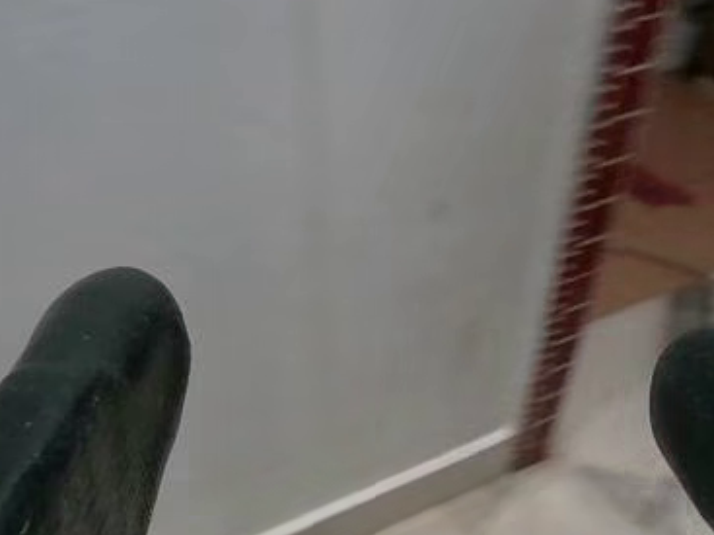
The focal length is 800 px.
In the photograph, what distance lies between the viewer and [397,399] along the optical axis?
34.14 inches

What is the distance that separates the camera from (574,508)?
1.039 meters

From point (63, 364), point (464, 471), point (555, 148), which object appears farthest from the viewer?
point (464, 471)

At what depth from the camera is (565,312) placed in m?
0.920

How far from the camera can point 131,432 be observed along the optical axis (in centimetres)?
7.9

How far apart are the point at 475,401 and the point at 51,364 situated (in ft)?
2.928

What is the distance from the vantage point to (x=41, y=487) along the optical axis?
0.201ft

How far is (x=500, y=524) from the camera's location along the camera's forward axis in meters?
1.010

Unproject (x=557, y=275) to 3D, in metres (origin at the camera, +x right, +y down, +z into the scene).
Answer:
(0.225, 0.010, 0.880)

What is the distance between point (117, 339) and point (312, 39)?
529 millimetres

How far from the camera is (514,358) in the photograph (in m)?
0.928

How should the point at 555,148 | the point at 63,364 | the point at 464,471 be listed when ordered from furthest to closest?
the point at 464,471 > the point at 555,148 > the point at 63,364

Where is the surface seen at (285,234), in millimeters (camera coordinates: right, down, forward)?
(-61, -27, 674)

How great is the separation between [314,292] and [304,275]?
26 millimetres

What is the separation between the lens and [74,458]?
6.5 centimetres

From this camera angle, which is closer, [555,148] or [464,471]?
[555,148]

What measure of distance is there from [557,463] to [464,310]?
38.4 cm

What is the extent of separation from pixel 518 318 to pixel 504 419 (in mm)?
172

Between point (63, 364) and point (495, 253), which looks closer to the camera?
point (63, 364)

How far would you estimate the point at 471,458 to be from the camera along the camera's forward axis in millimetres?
991

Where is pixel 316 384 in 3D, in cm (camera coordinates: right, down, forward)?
(-4.1, 11.9, 79.5)

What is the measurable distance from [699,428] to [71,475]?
7.2 cm

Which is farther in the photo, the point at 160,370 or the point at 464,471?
the point at 464,471
